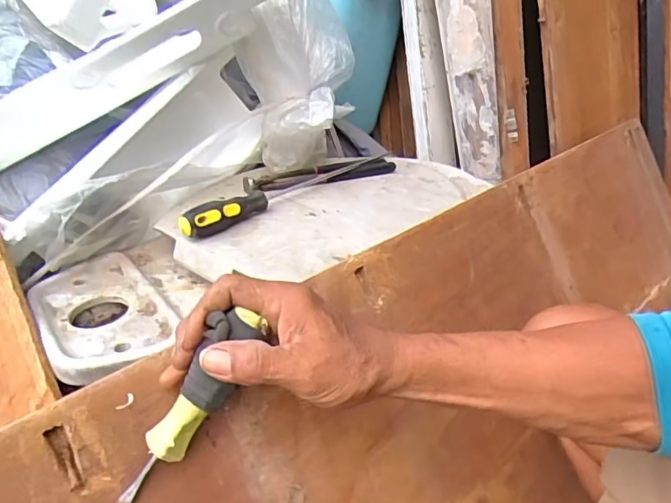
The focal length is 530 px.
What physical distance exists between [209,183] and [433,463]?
1.425 feet

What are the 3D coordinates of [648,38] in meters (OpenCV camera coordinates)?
(0.674, -0.459, 1.102)

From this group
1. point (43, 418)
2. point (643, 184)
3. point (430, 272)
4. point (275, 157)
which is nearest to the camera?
point (43, 418)

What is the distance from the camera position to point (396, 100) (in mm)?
1149

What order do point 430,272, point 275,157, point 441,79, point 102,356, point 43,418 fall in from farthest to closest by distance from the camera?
point 441,79 > point 275,157 > point 430,272 > point 102,356 > point 43,418

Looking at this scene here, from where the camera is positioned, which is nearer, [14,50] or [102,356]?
[102,356]

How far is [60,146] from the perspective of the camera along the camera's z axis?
650 mm

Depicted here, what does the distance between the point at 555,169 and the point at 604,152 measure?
141mm

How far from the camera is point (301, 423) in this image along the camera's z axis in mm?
412

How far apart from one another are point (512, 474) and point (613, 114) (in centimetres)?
87.0

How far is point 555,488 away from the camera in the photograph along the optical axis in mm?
547

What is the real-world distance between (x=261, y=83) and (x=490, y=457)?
532 mm

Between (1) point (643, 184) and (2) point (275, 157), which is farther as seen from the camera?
(1) point (643, 184)

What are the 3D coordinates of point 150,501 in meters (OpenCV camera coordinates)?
(-0.118, 0.159, 0.344)

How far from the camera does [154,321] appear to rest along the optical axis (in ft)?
1.675

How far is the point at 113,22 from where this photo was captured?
0.707 m

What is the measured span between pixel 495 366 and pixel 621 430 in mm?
93

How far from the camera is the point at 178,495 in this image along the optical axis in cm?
35.5

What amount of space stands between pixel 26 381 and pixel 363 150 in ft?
2.253

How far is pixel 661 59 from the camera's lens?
112.7cm

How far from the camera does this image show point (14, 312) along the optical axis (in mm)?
491

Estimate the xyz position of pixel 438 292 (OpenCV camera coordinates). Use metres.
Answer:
(0.102, 0.041, 0.522)
